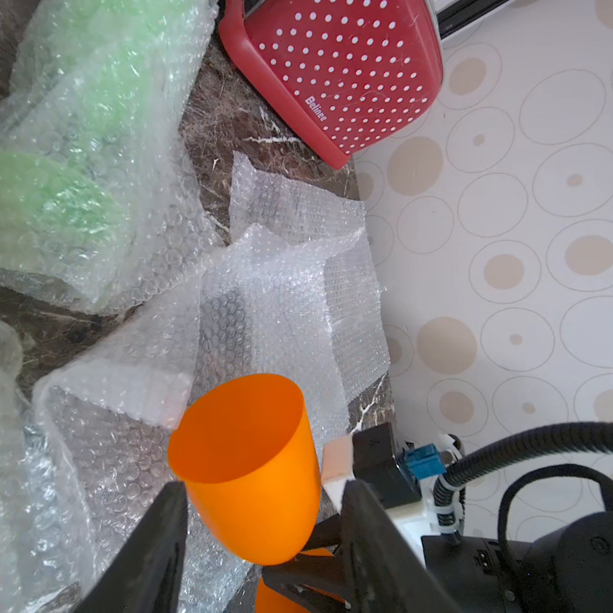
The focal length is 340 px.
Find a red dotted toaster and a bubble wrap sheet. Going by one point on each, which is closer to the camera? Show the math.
Red dotted toaster: at (344, 65), depth ≈ 39.2 cm
Bubble wrap sheet: at (292, 207), depth ≈ 45.8 cm
Compare the depths: 39.2 < 45.8
Answer: red dotted toaster
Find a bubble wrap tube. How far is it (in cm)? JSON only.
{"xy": [98, 231], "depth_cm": 16.6}
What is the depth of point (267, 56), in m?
0.387
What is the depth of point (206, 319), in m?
0.315
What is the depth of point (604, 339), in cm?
53.0
